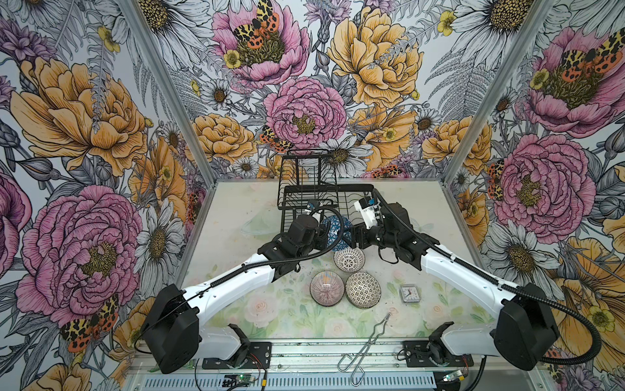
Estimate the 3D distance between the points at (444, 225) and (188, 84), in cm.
116.8
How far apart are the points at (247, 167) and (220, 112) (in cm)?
30.0
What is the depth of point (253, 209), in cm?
113.0
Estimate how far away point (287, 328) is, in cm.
80.7
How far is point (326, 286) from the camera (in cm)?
87.0
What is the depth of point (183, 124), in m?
0.99
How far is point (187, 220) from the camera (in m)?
1.06
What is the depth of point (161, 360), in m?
0.41
